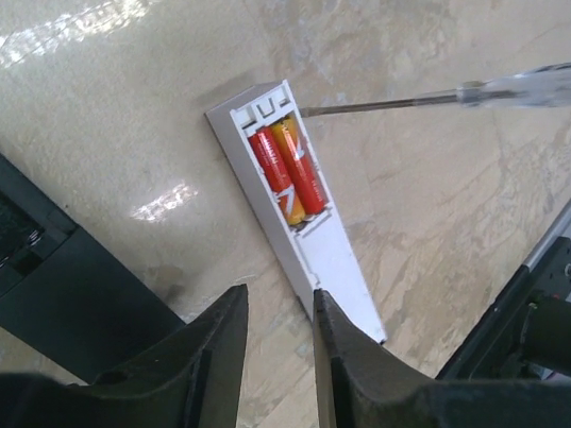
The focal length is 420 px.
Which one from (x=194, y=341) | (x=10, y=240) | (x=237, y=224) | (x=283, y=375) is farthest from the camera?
(x=283, y=375)

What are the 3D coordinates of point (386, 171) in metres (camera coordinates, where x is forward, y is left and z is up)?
(0.241, -0.059, 0.025)

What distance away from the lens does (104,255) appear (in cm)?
14.4

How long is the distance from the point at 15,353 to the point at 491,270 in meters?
0.331

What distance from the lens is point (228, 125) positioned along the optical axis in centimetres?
16.3

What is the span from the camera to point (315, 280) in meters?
0.191

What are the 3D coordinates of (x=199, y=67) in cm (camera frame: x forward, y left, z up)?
(16.6, 3.4, 5.7)

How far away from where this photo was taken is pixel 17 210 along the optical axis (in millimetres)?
129

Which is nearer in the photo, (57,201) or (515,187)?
(57,201)

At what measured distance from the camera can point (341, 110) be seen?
214 millimetres

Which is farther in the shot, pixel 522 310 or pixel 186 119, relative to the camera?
pixel 522 310

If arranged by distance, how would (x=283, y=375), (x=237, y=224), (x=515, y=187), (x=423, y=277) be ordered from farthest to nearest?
(x=515, y=187) → (x=423, y=277) → (x=283, y=375) → (x=237, y=224)

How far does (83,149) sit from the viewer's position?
0.478 feet

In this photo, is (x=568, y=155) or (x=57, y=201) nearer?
(x=57, y=201)

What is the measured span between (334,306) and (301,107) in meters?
0.109

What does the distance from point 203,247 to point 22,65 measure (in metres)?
0.089

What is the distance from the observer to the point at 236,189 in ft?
0.603

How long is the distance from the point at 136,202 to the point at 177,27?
0.221ft

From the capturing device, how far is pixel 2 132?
0.132 meters

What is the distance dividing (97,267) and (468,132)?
0.252 meters

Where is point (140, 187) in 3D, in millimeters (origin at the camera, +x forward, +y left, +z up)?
(159, 55, 10)

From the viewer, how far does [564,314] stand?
0.338 meters

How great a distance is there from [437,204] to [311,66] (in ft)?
0.446
